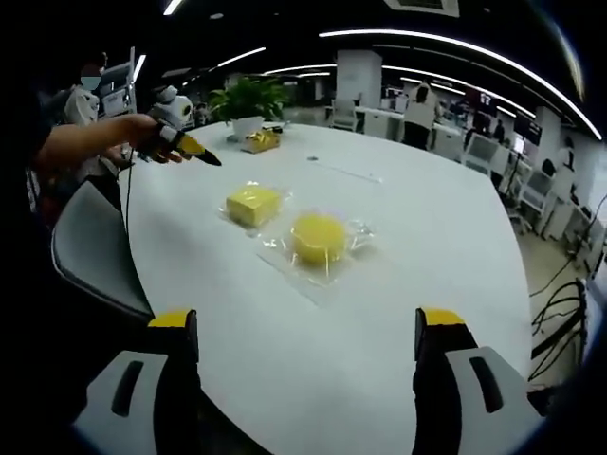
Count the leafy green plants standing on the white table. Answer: one plant
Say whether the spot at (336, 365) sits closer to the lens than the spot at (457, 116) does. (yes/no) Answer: yes
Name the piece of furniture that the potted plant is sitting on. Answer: the white table
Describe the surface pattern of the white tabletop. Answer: The tabletop is plain white with no pattern.
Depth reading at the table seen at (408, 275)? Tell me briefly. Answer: About 26.2 centimetres.
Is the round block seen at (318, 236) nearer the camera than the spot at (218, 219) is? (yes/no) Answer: yes
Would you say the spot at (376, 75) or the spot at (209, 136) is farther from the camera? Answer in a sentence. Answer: It would be the spot at (376, 75).
